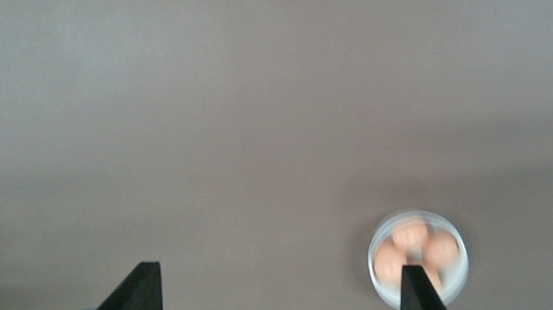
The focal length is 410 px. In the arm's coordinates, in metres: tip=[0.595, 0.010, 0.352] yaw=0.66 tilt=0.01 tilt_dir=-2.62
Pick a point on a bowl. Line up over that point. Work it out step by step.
Bowl: at (417, 256)
Where the gripper would land: (304, 140)
Gap right in the image: about 0.135 m
Gap up in the image: about -0.136 m
Image right, in the arm's axes = (cos(yaw), sin(yaw)) = (cos(0.66), sin(0.66)) = (0.790, 0.613)
Image up, in the arm's axes = (-sin(yaw), cos(yaw)) = (-0.613, 0.790)
Move = gap right * image right + gap up * image up = 0.135 * (0.790, 0.613) + (-0.136) * (-0.613, 0.790) = (0.190, -0.025) m
Target = tip + move = (0.595, 0.010) + (0.190, -0.025) = (0.785, -0.015) m
Length of the move = sqrt(0.190^2 + (-0.025)^2) = 0.192 m
Already lined up (within 0.02 m)? 0.192 >= 0.02, so no
